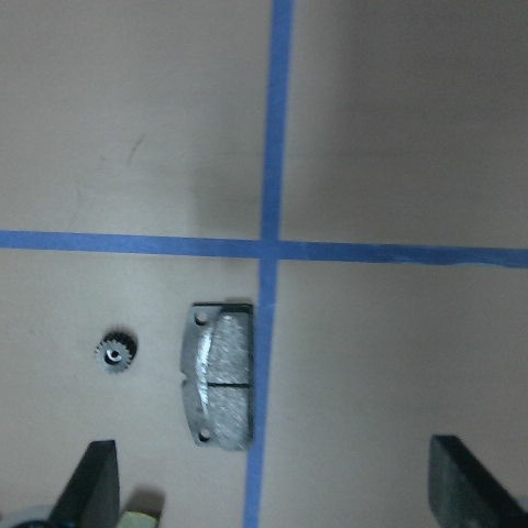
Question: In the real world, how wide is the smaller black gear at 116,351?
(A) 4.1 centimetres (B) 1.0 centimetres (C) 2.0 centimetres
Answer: C

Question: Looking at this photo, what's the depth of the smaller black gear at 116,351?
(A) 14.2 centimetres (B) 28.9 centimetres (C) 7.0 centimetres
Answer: B

